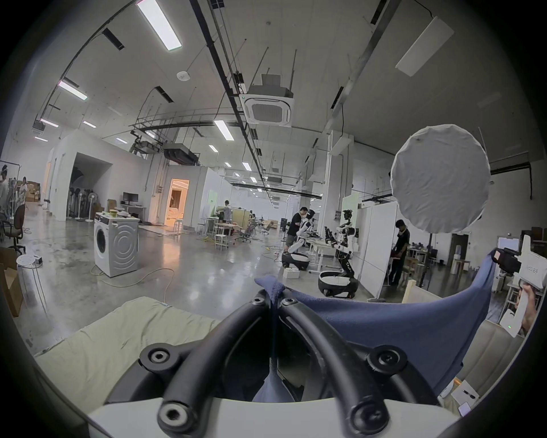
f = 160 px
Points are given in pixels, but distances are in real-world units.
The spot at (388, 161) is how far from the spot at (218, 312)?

roughly 27.5 feet

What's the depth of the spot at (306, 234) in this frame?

It's roughly 13.7 feet from the lens.

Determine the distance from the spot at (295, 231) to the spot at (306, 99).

14.3 feet or so.

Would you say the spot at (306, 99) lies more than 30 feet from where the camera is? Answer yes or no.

no

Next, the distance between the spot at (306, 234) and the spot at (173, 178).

About 20.9 feet, straight-line.

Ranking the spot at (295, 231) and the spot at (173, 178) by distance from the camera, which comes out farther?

The spot at (173, 178) is the farther one.

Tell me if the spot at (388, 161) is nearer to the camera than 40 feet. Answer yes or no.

yes

